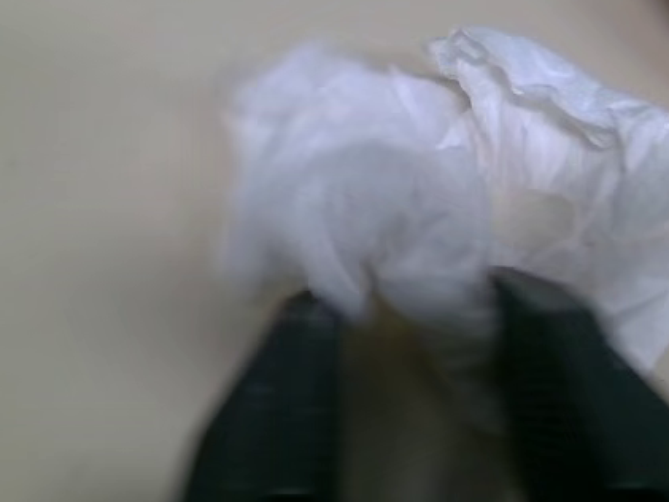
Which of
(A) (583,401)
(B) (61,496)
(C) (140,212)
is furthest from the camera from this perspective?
(C) (140,212)

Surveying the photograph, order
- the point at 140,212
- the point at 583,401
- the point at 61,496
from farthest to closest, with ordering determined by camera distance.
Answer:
the point at 140,212 > the point at 61,496 > the point at 583,401

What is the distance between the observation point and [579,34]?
0.526 feet

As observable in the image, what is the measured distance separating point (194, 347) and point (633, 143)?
0.078 metres

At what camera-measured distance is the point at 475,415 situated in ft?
0.297

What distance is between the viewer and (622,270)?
95mm

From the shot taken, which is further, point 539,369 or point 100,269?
point 100,269

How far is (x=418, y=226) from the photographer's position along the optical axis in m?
0.092

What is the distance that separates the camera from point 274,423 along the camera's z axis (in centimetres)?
6.5

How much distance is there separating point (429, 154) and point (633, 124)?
0.035m

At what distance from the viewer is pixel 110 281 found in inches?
4.30

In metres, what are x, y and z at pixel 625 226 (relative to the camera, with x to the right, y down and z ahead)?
(0.046, -0.004, 0.098)

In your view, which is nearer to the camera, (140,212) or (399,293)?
(399,293)

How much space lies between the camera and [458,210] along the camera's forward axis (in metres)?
0.095

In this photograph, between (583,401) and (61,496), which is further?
(61,496)

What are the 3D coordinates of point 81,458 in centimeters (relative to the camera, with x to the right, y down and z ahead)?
(-3.6, 3.0, 9.0)

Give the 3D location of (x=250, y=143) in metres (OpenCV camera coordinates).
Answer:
(-0.014, -0.018, 0.107)

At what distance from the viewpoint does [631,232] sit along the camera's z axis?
0.319ft

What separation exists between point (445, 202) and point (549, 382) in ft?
0.112

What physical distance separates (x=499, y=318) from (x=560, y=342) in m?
0.015

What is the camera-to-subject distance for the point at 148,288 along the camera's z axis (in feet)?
0.352

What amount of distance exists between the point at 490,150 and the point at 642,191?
25mm
